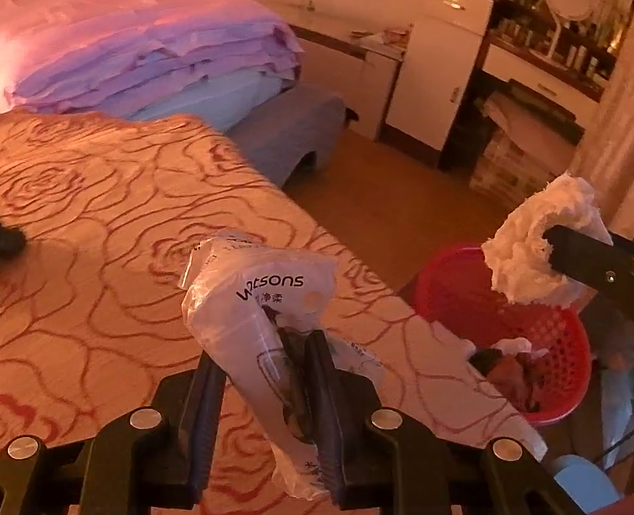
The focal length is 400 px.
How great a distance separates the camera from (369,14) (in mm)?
1785

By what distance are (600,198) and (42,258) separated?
0.956 meters

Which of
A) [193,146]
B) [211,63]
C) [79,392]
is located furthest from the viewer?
[211,63]

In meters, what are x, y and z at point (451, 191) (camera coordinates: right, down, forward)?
(0.555, -0.260, 1.564)

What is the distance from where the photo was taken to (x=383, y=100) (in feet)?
5.226

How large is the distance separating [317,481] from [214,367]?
47 millimetres

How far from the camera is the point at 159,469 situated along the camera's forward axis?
66 mm

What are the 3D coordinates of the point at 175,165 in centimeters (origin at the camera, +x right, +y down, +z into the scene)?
(-12.0, -8.0, 32.4)

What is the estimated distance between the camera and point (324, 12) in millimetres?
1903

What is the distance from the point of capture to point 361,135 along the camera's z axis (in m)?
1.732

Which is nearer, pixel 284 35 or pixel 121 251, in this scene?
pixel 121 251

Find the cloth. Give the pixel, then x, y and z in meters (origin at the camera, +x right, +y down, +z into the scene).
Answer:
(533, 249), at (0.089, -0.003, 0.148)

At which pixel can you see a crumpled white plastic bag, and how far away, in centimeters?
[262, 294], 10.2 centimeters

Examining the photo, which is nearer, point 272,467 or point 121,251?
point 272,467

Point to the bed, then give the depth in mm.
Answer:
(80, 229), 246 mm

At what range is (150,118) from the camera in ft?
2.502

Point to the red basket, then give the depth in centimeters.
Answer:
[569, 341], 36.4 centimeters

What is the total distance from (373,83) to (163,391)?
168.4cm

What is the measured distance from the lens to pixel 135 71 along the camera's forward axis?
70.1cm

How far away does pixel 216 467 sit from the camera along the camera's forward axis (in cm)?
16.6

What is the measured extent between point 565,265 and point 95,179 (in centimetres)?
32.5
